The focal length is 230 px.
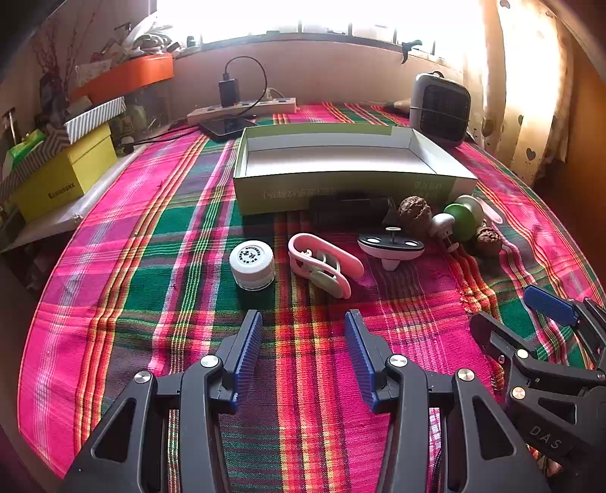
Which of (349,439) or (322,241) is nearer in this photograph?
(349,439)

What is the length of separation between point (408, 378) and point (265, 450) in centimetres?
7.3

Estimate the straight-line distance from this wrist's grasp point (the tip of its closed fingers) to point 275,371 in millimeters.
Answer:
35

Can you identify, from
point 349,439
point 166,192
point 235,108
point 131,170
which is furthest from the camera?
point 235,108

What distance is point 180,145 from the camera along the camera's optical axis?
0.33m

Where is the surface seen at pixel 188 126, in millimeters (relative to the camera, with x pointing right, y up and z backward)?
(-261, 297, -424)

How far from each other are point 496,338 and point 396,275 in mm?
80

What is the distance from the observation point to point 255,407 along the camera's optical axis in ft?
0.31

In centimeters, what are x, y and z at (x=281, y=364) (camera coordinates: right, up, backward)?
(-1.1, -5.5, -11.1)

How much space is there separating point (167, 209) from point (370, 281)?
0.647ft

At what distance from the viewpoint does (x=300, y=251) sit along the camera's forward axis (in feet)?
0.48

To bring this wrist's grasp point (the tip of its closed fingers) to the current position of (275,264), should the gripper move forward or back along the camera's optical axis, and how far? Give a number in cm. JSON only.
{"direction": "forward", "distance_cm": 2.5}

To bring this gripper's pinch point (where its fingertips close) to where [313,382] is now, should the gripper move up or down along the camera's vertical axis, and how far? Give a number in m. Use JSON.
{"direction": "down", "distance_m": 0.027}

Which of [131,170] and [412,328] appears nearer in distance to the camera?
[412,328]

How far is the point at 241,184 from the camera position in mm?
164

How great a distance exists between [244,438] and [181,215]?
18.7cm

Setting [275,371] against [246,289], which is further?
[246,289]

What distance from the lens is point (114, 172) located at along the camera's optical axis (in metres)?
0.29

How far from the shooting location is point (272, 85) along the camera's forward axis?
513mm

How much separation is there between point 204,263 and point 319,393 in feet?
0.37

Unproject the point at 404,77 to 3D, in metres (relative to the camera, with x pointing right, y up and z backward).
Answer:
(0.304, 0.539, -0.498)

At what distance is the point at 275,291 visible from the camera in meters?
0.14

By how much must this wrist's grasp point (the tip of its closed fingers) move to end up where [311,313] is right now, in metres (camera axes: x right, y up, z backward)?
(0.005, 0.003, 0.000)

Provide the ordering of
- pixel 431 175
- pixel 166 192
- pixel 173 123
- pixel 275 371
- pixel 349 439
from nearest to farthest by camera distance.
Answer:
pixel 349 439 → pixel 275 371 → pixel 431 175 → pixel 166 192 → pixel 173 123

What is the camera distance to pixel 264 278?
13.6cm

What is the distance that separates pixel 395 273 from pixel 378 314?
0.111 ft

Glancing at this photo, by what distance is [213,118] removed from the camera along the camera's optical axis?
41.7 cm
